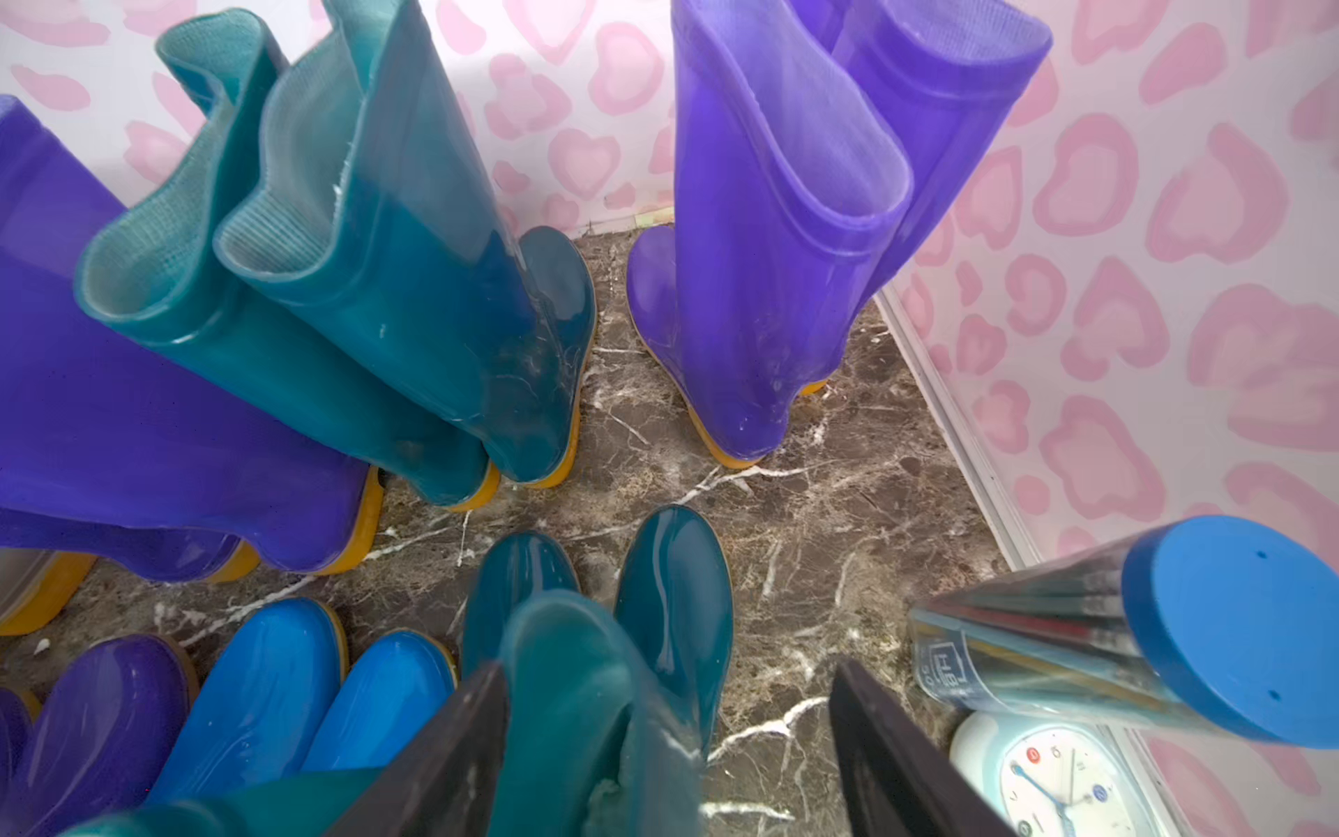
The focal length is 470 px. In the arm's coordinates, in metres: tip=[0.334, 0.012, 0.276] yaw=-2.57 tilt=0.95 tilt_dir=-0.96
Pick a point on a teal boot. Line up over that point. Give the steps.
Teal boot: pixel (369, 236)
Spot straight below the gripper: (685, 685)
Error right in the picture ≈ -0.100 m
Error up in the picture ≈ 0.125 m
Picture right, in the arm's axes = (cos(yaw), sin(yaw)) = (cos(-2.57), sin(-2.57)) = (-0.841, -0.541)
Picture up, in the arm's axes = (-sin(yaw), cos(yaw)) = (0.541, -0.841)
Move = error right * picture right + error up * picture up = -0.100 * (-0.841, -0.541) + 0.125 * (0.541, -0.841) = (0.152, -0.051) m
New position = tip + move = (0.334, 0.012) + (0.152, -0.051) = (0.486, -0.039) m
Length of the move = sqrt(0.152^2 + (-0.051)^2) = 0.160 m
Lined up before the move (within 0.02 m)? 0.160 >= 0.02, so no
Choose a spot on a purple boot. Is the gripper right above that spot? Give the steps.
Purple boot: pixel (118, 704)
Spot straight below the gripper: (685, 685)
Error right in the picture ≈ -0.365 m
Error up in the picture ≈ -0.013 m
Picture right, in the arm's axes = (cos(yaw), sin(yaw)) = (cos(-2.57), sin(-2.57)) = (-0.841, -0.541)
Picture up, in the arm's axes = (-sin(yaw), cos(yaw)) = (0.541, -0.841)
Move = error right * picture right + error up * picture up = -0.365 * (-0.841, -0.541) + (-0.013) * (0.541, -0.841) = (0.300, 0.208) m
New position = tip + move = (0.334, 0.012) + (0.300, 0.208) = (0.634, 0.220) m
Length of the move = sqrt(0.300^2 + 0.208^2) = 0.365 m
Lined up (within 0.02 m)? 0.365 >= 0.02, so no
